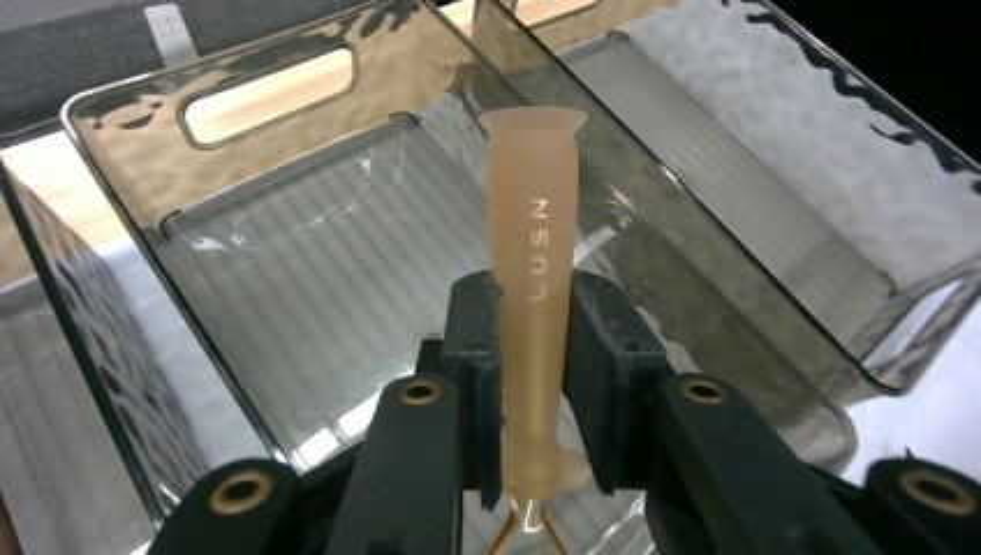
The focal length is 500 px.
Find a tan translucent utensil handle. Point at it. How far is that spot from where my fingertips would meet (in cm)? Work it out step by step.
Where the fingertips would meet: at (533, 311), depth ≈ 11.4 cm
Tan translucent utensil handle: at (533, 156), depth ≈ 8.0 cm
Forward = object depth − fingertip depth = 8.0 − 11.4 = -3.4 cm
Right of the fingertips ≈ -0.3 cm
Down from the fingertips ≈ -2.7 cm
Distance = √(forward² + right² + down²) = √((-3.4)² + (-0.3)² + (-2.7)²) = 4.4 cm
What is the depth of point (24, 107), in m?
1.136
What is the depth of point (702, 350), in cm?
20.6
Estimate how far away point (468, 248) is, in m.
0.263
